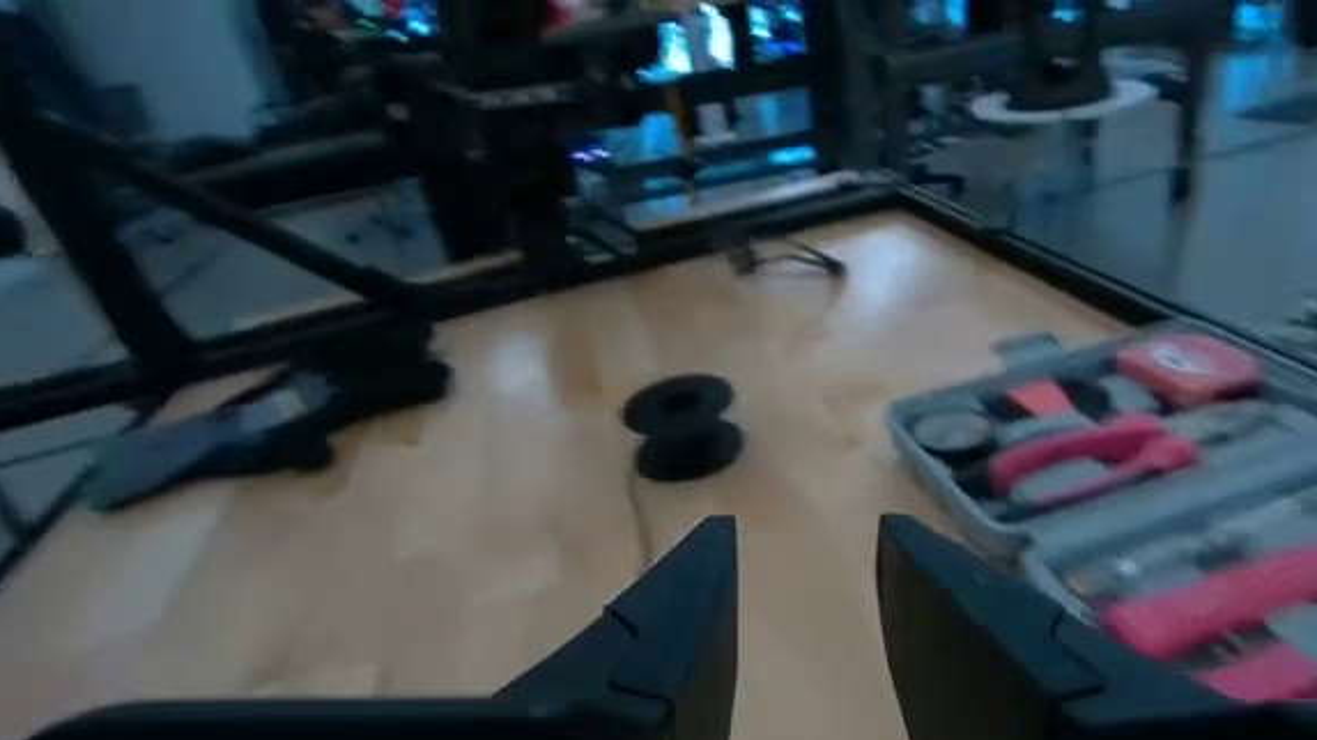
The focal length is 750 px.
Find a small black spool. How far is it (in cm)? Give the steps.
Position in the image: (672, 412)
Edge pixels: (671, 378), (694, 479)
Apparent span = √((694 − 671)² + (479 − 378)²) = 104 px
Actual span ≈ 6.3 cm
Depth = focal length × actual span ÷ apparent span = 750 × 6.3 ÷ 104 = 45.4 cm
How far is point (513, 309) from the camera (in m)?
0.70
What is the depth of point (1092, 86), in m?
1.69
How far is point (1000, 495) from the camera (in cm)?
34.7
